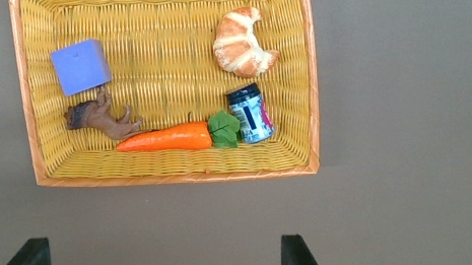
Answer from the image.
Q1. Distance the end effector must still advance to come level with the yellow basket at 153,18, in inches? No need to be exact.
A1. 17

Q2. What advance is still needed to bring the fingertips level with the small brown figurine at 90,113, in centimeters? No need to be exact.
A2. 39

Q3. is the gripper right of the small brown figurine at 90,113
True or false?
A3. True.

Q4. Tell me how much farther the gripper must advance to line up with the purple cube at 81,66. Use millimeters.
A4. 364

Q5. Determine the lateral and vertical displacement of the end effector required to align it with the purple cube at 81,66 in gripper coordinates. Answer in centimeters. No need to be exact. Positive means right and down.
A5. [-13, -6]

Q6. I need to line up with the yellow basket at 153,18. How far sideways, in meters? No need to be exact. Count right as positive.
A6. -0.04

